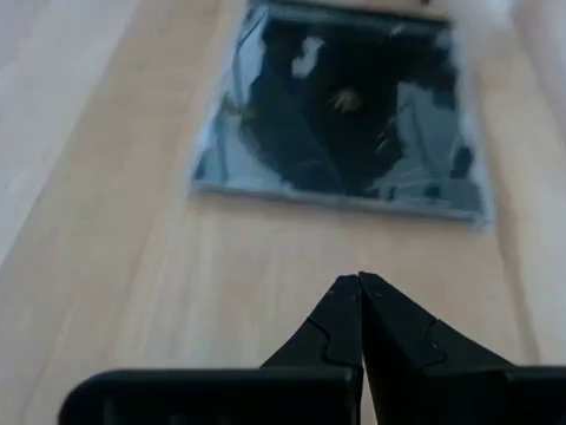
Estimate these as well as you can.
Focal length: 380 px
So how far is point (x=277, y=146) from the dark squarish jewel case at (x=344, y=118)? (Unit: inches)
1.5
Need to know the nearer one: the dark squarish jewel case at (x=344, y=118) or point (x=91, y=253).
point (x=91, y=253)
Please report the distance between the lens and point (x=367, y=291). (Unit: inches)
3.5
Which is closer: point (x=565, y=207), point (x=459, y=374)?
point (x=459, y=374)
Distance from point (x=459, y=374) to point (x=565, y=207)? (Unit: inches)
6.4
What's the depth to point (x=105, y=17)? (Unit: inches)
9.3
How far is it from point (x=105, y=17) over to point (x=91, y=253)? (Unit: inches)
6.3
